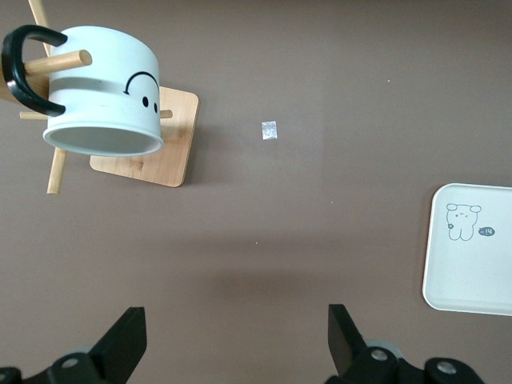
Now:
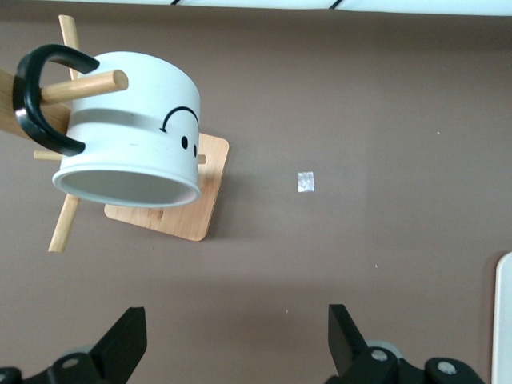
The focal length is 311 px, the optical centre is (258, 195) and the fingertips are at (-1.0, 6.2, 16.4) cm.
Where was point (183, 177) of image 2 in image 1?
[147, 130]
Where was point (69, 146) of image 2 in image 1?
[52, 108]
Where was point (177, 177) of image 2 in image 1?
[141, 130]
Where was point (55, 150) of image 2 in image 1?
[41, 112]
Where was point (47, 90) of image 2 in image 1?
[29, 65]
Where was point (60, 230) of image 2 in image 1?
[54, 177]
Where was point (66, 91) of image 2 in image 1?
[44, 66]
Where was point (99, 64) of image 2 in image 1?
[67, 38]
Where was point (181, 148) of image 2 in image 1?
[142, 106]
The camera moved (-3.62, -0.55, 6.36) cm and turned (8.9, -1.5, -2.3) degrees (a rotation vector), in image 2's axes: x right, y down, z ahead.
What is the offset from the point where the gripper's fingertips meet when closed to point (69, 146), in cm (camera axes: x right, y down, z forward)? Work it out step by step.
In image 1: (52, 108)
Lens distortion: small
Without the rotation = (52, 108) rotated by (-8.9, 1.5, 2.3) degrees = (72, 152)
Shift in y = 152 - 146 = 6 px, too small to triangulate
Depth by eye ≈ 17.4 cm
Right of the camera = (x - centre x) * depth / focal length = (69 - 258) * 17.4 / 311 = -10.6 cm
Down from the camera = (y - centre y) * depth / focal length = (146 - 195) * 17.4 / 311 = -2.7 cm
From the fingertips = (right, down, depth) - fingertips = (-10.6, -2.7, 17.4) - (-1.0, 6.2, 16.4) = (-9.6, -8.9, 1.0) cm
Between the fingers? no
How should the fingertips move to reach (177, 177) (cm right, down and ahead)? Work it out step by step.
In image 1: (141, 130)
Lens distortion: small
Without the rotation = (141, 130) rotated by (-8.9, 1.5, 2.3) degrees = (154, 175)
Shift in x = 154 - 177 = -23 px
Pixels from centre = 154 - 258 = -104 px
Depth = (focal length * move right - pixels from centre * move ahead) / shift = (311 * (-3.62) - (-104) * 6.36) / (-23) = (-1125.82 - (-661.44)) / (-23) = -464.38 / (-23) = 20.2 cm
Right of the camera = (x - centre x) * depth / focal length = (177 - 258) * 20.2 / 311 = -5.3 cm
Down from the camera = (y - centre y) * depth / focal length = (177 - 195) * 20.2 / 311 = -1.2 cm
From the fingertips = (right, down, depth) - fingertips = (-5.3, -1.2, 20.2) - (-1.0, 6.2, 16.4) = (-4.3, -7.4, 3.8) cm
Between the fingers? no
